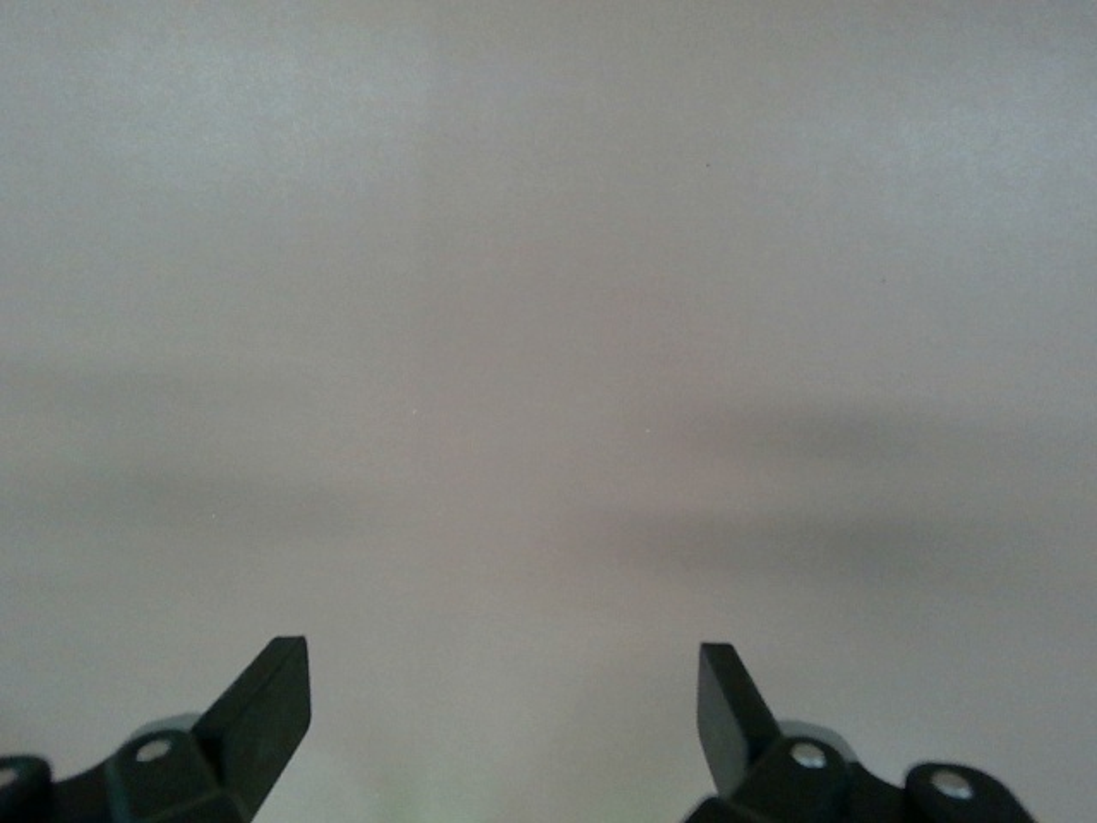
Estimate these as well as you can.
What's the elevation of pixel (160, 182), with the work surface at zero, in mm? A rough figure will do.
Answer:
Its height is 0mm.
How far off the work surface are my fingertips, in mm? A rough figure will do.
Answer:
The tips are 286mm up.
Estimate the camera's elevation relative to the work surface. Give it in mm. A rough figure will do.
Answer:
The camera is at 429mm.
